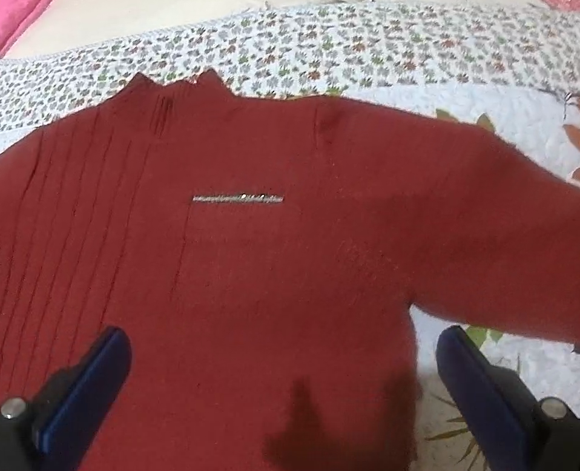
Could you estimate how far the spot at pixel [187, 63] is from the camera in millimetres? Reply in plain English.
From the lens, the spot at pixel [187, 63] is about 418 mm away.
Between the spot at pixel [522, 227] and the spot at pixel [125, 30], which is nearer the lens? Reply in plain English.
Comparing the spot at pixel [125, 30] and the spot at pixel [522, 227], the smaller distance from the camera belongs to the spot at pixel [522, 227].
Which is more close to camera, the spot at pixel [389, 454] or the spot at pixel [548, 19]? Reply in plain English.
The spot at pixel [389, 454] and the spot at pixel [548, 19] differ in depth, and the closer of them is the spot at pixel [389, 454].
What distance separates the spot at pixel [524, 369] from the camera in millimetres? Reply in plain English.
From where the picture was taken, the spot at pixel [524, 369] is about 235 mm away.
